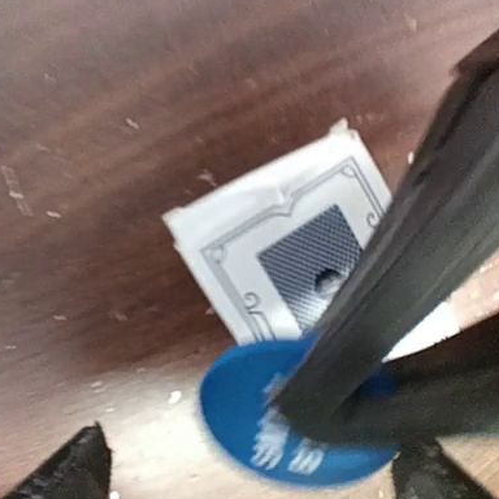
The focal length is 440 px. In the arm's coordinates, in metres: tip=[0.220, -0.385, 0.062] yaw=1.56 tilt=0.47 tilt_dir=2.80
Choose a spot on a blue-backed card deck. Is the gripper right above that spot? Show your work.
Blue-backed card deck: pixel (270, 242)
Going straight down, the gripper lands at: (248, 448)
Gap right in the image ≈ 0.010 m
Gap up in the image ≈ 0.049 m
Image right, in the arm's axes = (cos(yaw), sin(yaw)) = (cos(1.56), sin(1.56)) = (0.011, 1.000)
Image up, in the arm's axes = (-sin(yaw), cos(yaw)) = (-1.000, 0.011)
Move = gap right × image right + gap up × image up = 0.010 × (0.011, 1.000) + 0.049 × (-1.000, 0.011) = (-0.049, 0.011) m
Target = tip + move = (0.220, -0.385) + (-0.049, 0.011) = (0.171, -0.374) m
Distance to move = √((-0.049)² + 0.011²) = 0.050 m
Lined up (within 0.02 m)? 0.050 ≥ 0.02, so no
